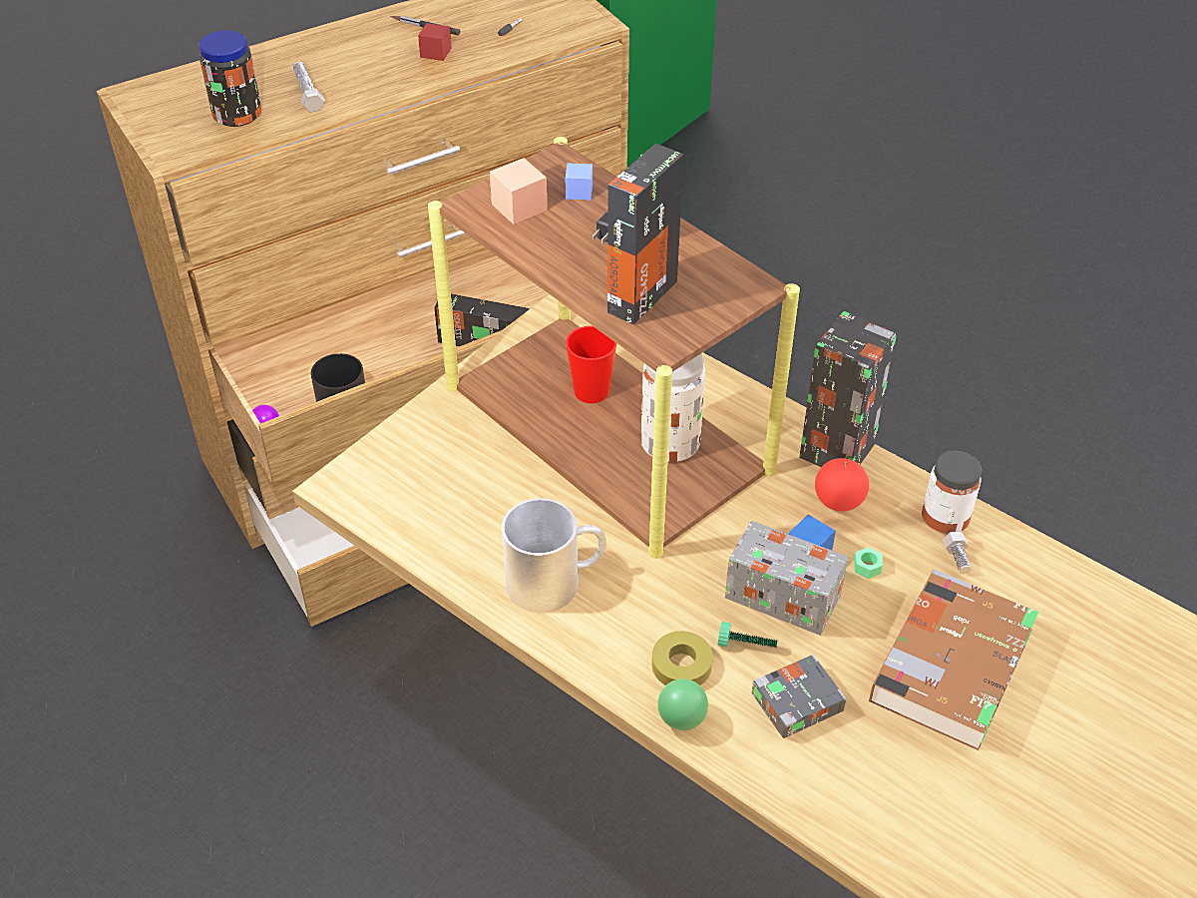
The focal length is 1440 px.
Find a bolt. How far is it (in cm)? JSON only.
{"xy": [958, 550], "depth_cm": 177.8}
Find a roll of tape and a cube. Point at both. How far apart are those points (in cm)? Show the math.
Roll of tape: at (685, 647), depth ≈ 168.3 cm
Cube: at (519, 191), depth ≈ 172.8 cm
Gap in the image plane ≈ 57.4 cm
Depth gap = 172.8 - 168.3 = 4.5 cm
Total distance = sqrt(gap in the image plane^2 + depth gap^2) = sqrt(57.4^2 + 4.5^2) = 57.6 cm
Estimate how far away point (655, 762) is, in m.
2.41
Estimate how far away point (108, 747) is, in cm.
243.2
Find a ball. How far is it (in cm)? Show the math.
Pixel: (682, 704)
Edges: (682, 678), (682, 729)
Span in the image = 729 - 678 = 51 px
Real span ≈ 5.5 cm
Distance = focal length * real span / span in the image = 1440 * 5.5 / 51 = 155.3 cm
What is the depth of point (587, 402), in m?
1.97
